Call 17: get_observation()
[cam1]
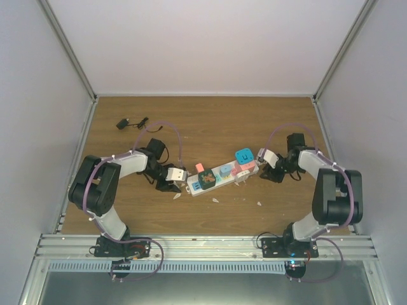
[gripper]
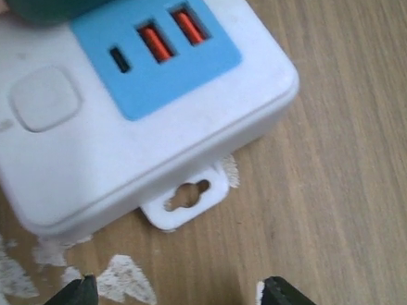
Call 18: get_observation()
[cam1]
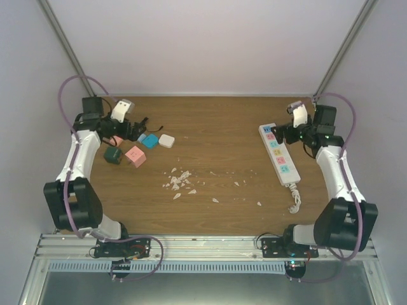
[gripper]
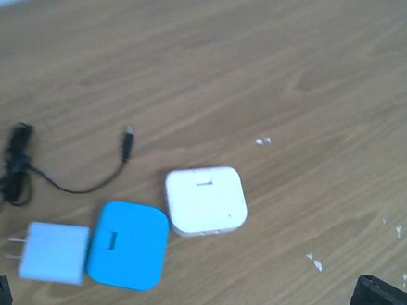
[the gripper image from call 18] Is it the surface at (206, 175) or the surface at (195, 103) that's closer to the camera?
the surface at (206, 175)

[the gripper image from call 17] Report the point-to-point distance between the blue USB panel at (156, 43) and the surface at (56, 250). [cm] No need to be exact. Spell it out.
seven centimetres

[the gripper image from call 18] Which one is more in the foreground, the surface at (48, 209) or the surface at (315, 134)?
the surface at (48, 209)

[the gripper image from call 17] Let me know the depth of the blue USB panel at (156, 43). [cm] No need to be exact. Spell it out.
nine centimetres

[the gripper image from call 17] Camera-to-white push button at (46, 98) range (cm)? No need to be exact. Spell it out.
nine centimetres

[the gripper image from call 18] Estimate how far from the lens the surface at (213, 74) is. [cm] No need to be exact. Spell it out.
thirty-eight centimetres

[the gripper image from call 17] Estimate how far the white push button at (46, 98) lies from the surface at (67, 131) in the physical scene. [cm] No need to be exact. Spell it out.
one centimetre

